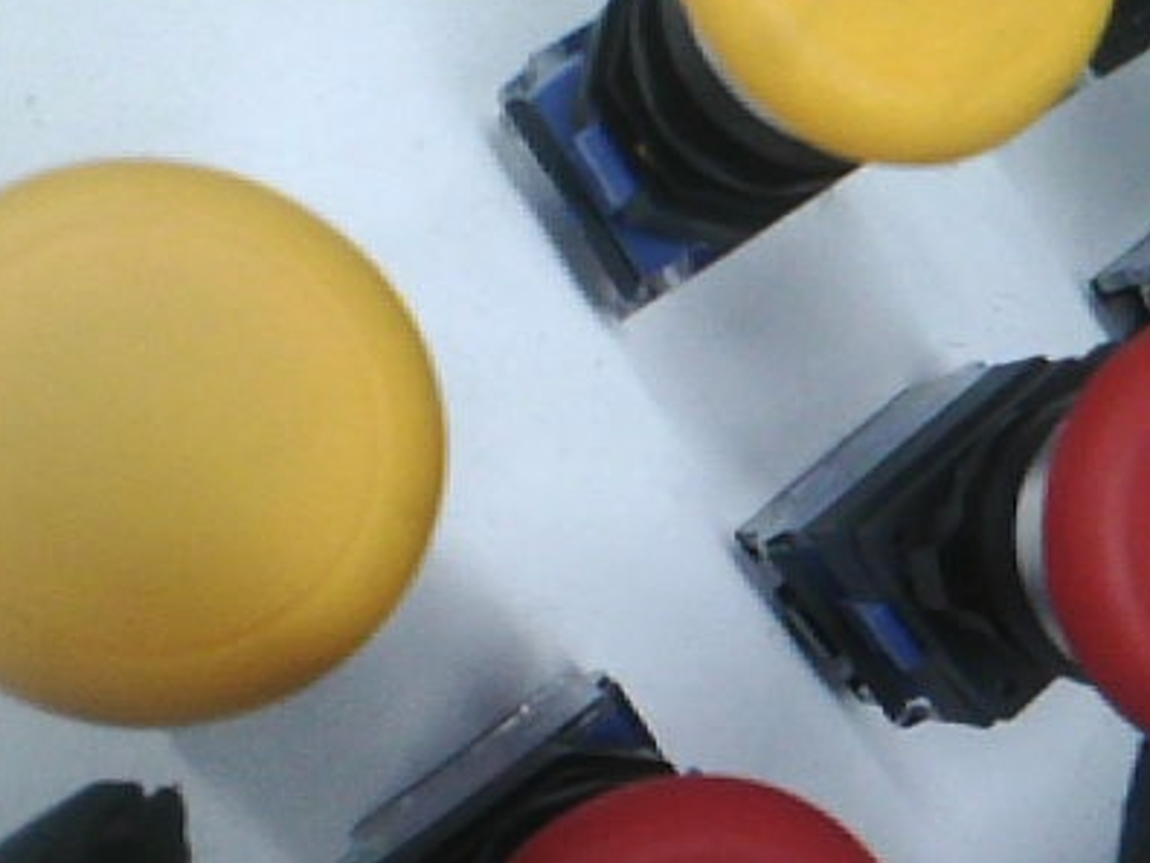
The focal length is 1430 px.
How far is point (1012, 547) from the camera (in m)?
0.129
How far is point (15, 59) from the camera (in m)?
0.163
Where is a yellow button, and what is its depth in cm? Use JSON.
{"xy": [143, 422], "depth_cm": 9.4}
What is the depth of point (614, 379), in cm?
18.2
